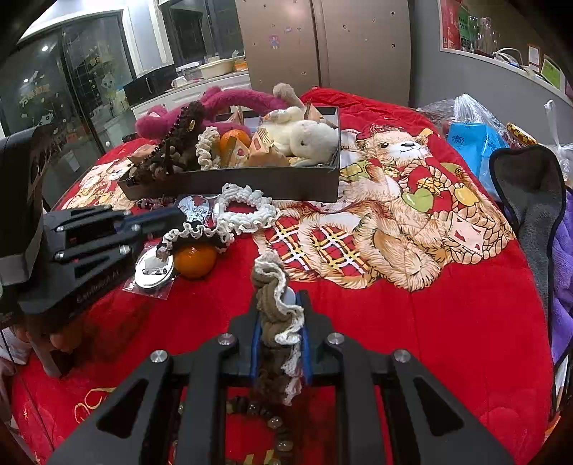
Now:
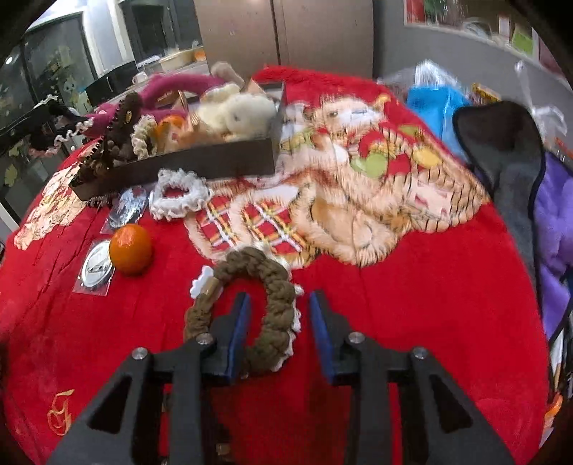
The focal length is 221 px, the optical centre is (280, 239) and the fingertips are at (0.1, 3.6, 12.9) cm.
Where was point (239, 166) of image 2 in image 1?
[304, 190]
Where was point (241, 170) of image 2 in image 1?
[306, 193]
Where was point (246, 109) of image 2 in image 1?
[312, 136]
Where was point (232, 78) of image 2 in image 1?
[294, 101]
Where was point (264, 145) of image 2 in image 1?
[331, 174]
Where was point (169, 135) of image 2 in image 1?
[235, 150]
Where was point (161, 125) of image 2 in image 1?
[227, 138]
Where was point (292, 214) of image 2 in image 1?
[355, 240]
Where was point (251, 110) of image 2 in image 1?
[317, 138]
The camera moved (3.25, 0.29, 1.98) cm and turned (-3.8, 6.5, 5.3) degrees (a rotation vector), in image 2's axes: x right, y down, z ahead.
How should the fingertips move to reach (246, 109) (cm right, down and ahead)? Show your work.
Same point in image 1: (312, 136)
Lens distortion: too large to triangulate
Depth ≈ 18.6 cm
Right of the camera ≈ -3.3 cm
Down from the camera ≈ -12.7 cm
Offset = (right, down, depth) − fingertips = (-3.3, -12.7, 18.6) − (0.1, 3.6, 12.9) = (-3.4, -16.3, 5.7) cm
Between the fingers? no
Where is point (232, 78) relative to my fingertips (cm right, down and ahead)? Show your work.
Same point in image 1: (294, 101)
Lens distortion: too large to triangulate
Depth ≈ 22.1 cm
Right of the camera ≈ -6.0 cm
Down from the camera ≈ -20.5 cm
Offset = (right, down, depth) − fingertips = (-6.0, -20.5, 22.1) − (0.1, 3.6, 12.9) = (-6.1, -24.1, 9.2) cm
Between the fingers? no
